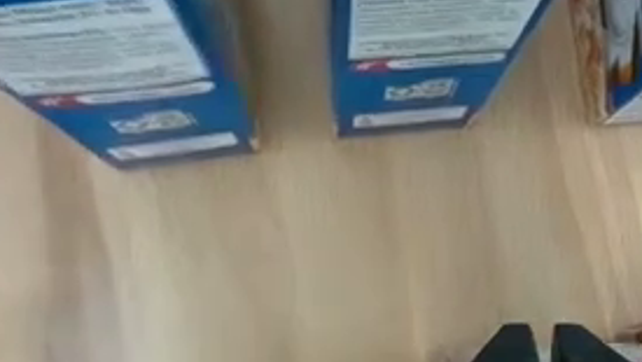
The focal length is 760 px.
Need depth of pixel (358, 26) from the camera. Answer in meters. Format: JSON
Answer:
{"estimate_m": 0.15}
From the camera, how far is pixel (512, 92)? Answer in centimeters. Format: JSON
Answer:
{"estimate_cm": 25}
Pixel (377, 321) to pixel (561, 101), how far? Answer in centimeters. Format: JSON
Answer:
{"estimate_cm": 9}
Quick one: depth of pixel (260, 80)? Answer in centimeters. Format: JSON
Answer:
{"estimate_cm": 25}
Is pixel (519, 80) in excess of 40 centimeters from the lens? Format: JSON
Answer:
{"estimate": false}
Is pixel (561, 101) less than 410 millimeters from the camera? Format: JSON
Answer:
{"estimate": true}
